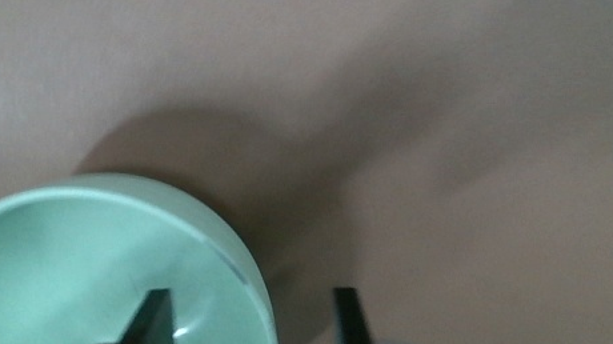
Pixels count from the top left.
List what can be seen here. pale green bowl, dark gripper tips, plain surface, shadows
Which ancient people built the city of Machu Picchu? The Inca built Machu Picchu.
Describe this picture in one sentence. A close, slightly blurry view shows part of a pale green rounded dish on a plain brownish-grey surface, with soft shadows and two dark gripper tips at the bottom edge.
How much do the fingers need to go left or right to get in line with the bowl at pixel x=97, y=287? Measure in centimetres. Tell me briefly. Approximately 7.0 centimetres left.
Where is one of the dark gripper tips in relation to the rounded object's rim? Inside the rim, as seen here
